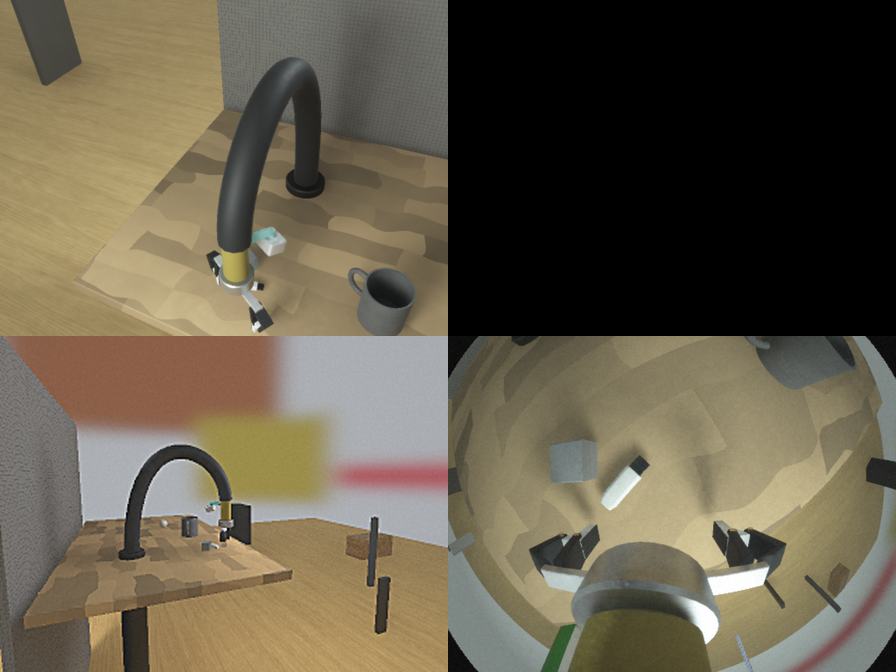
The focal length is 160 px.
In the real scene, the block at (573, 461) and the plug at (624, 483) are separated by 4 cm, point to point.
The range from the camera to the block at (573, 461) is 10 cm.
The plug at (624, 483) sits 12 cm from the camera.
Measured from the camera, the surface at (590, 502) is 14 cm away.
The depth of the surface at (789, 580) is 138 cm.
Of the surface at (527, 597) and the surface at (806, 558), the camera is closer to the surface at (527, 597).
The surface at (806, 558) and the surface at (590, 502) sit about 211 cm from each other.
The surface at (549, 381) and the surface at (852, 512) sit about 298 cm from each other.
